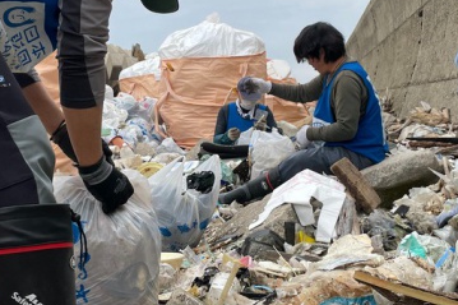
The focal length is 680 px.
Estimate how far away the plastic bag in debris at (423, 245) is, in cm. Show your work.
Edge pixels: (401, 240), (448, 250)
Real span ~ 21.0 cm
Span in the image = sqrt((448 - 401)**2 + (250 - 240)**2) = 48 px
Distance from the camera = focal length * real span / span in the image = 680 * 21.0 / 48 = 297.5 cm
